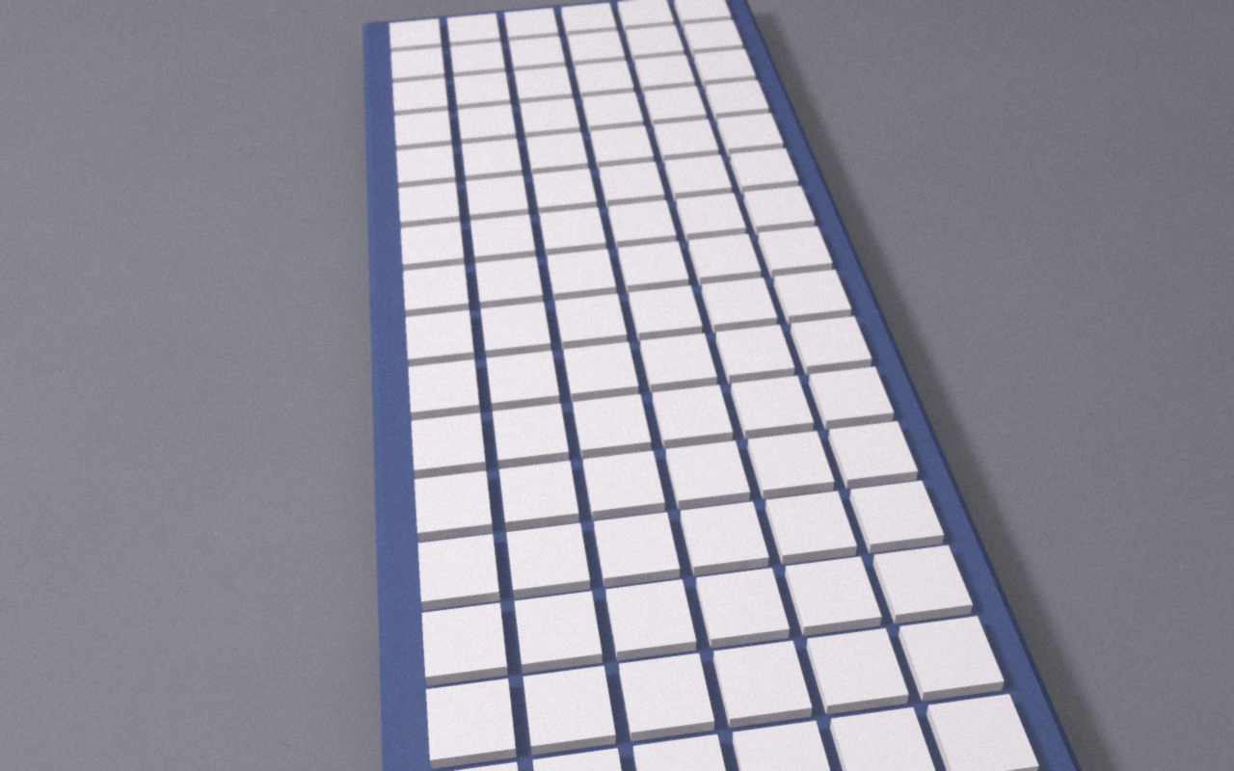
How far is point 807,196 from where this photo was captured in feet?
1.323

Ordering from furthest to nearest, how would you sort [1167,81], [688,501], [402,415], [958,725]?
[1167,81] → [402,415] → [688,501] → [958,725]

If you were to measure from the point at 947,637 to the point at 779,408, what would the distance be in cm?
7.2

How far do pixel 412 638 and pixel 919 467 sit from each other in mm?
119

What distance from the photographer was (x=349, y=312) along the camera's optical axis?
1.289 feet

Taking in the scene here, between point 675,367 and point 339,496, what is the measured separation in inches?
3.38

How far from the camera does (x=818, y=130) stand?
1.484 ft

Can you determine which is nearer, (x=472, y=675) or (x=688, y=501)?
(x=472, y=675)

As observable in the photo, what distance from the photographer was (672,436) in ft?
1.085

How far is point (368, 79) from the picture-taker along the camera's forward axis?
456 mm

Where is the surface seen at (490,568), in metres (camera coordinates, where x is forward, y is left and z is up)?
(0.303, 0.027, -0.038)

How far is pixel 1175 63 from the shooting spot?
1.563ft

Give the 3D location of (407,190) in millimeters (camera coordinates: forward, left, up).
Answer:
(405, 59, 55)

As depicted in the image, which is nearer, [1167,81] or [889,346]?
[889,346]

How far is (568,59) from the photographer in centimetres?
46.1

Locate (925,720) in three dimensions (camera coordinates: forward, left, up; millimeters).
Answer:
(277, -59, -64)

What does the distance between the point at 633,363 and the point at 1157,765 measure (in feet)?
0.484

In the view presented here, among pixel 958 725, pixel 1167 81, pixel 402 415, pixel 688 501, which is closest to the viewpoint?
pixel 958 725

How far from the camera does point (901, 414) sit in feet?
1.110

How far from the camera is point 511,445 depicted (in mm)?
330

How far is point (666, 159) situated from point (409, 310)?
95 mm

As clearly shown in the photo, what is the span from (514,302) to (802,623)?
12.3cm

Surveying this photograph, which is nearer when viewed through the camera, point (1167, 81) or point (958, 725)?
point (958, 725)
